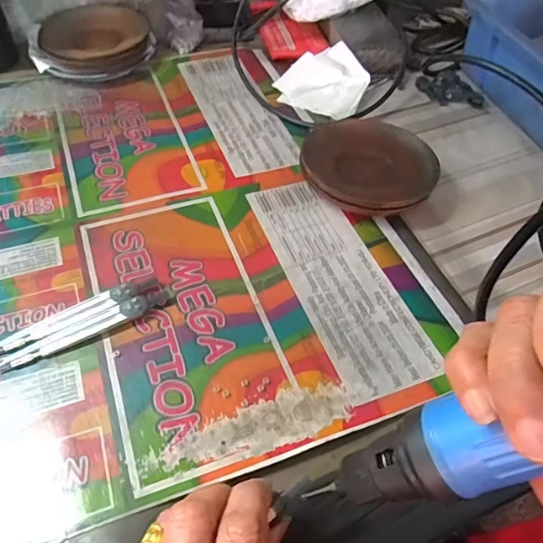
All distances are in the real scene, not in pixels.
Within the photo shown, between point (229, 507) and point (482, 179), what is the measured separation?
383 mm

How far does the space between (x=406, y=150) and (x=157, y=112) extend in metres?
0.249

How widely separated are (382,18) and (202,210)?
38.6 centimetres

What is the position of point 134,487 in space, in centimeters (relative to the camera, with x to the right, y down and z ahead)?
(-7.4, 11.6, 25.9)

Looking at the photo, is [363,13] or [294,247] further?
[363,13]

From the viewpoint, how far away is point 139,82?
0.523 meters

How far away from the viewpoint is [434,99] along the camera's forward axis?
0.535 m

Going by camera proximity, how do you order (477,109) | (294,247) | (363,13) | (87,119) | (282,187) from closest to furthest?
(294,247)
(282,187)
(87,119)
(477,109)
(363,13)

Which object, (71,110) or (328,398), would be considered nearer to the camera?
(328,398)

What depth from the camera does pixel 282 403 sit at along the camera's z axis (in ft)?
0.974

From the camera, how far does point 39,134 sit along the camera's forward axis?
455mm

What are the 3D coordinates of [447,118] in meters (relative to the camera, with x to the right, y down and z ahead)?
(0.188, -0.163, 0.515)

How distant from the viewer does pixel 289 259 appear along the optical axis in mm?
374

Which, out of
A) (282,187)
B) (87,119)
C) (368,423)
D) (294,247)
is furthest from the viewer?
(87,119)

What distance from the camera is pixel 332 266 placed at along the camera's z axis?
372 millimetres

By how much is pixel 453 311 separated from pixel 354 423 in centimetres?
11.9

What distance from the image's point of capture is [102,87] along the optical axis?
1.677 feet

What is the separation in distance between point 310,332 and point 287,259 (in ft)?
0.222

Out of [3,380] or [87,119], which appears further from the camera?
[87,119]

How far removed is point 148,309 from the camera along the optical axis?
33.7cm

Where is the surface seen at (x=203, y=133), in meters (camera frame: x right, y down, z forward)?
(-0.066, -0.135, 0.471)

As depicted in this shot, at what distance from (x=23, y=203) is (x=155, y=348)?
0.599 ft

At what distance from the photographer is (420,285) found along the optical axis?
0.365 metres
